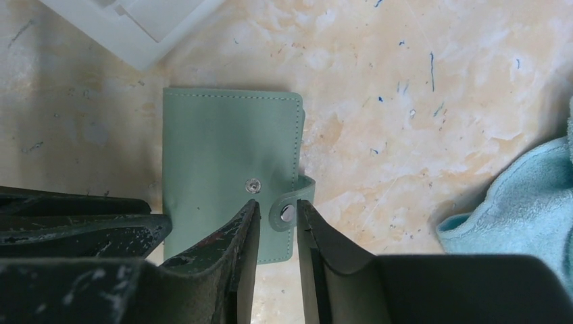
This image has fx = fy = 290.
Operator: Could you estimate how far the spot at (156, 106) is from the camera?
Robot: 161mm
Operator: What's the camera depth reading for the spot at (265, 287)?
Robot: 209mm
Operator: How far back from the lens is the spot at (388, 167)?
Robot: 201mm
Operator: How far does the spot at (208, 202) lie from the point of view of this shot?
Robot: 165mm
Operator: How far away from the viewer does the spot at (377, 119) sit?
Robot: 190mm
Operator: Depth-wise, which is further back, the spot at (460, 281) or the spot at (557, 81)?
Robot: the spot at (557, 81)
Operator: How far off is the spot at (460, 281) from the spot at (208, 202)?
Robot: 147mm
